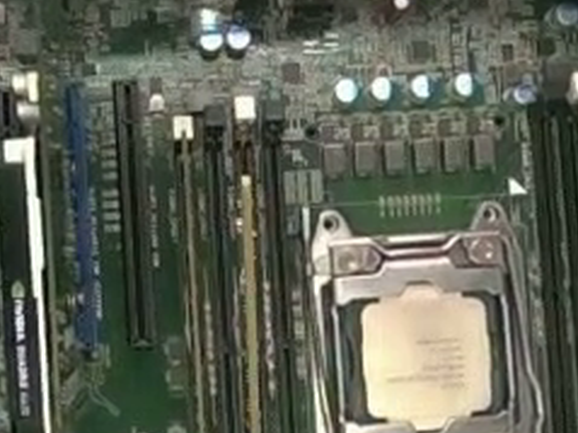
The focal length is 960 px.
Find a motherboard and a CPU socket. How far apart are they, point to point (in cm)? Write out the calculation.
Motherboard: pixel (97, 337), depth ≈ 32.9 cm
CPU socket: pixel (426, 385), depth ≈ 32.5 cm
Gap in the image plane ≈ 11.3 cm
Depth gap = 32.9 - 32.5 = 0.4 cm
Distance = sqrt(gap in the image plane^2 + depth gap^2) = sqrt(11.3^2 + 0.4^2) = 11.3 cm
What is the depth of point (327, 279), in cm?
33.0
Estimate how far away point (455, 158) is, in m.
0.330
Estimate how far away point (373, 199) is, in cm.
33.5
